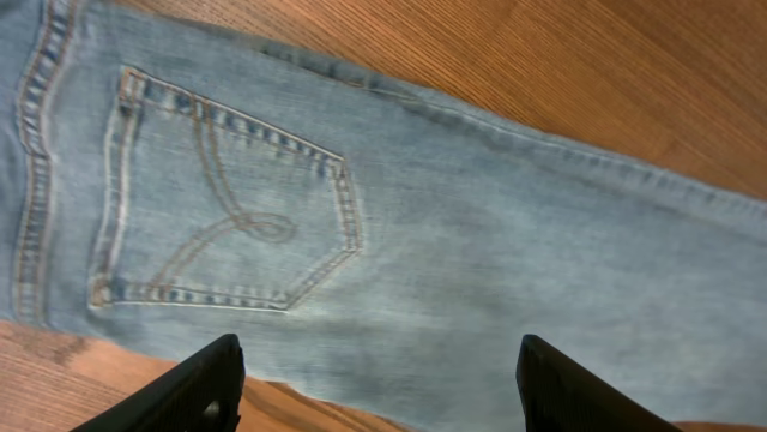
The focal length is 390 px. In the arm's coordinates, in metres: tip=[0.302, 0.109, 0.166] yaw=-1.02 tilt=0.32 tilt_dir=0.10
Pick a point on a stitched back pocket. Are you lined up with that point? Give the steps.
Stitched back pocket: pixel (230, 232)
Going straight down, the gripper lands at: (346, 221)
Offset right in the image ≈ -0.078 m
Offset up in the image ≈ -0.006 m
Image right, in the arm's axes = (cos(yaw), sin(yaw)) = (cos(-1.02), sin(-1.02)) = (0.523, -0.852)
Image up, in the arm's axes = (-sin(yaw), cos(yaw)) = (0.852, 0.523)
Move = offset right × image right + offset up × image up = -0.078 × (0.523, -0.852) + (-0.006) × (0.852, 0.523) = (-0.046, 0.063) m
Target = tip + move = (0.302, 0.109) + (-0.046, 0.063) = (0.256, 0.172) m
Distance to move = √((-0.046)² + 0.063²) = 0.078 m
Lined up (within 0.02 m)? 0.078 ≥ 0.02, so no
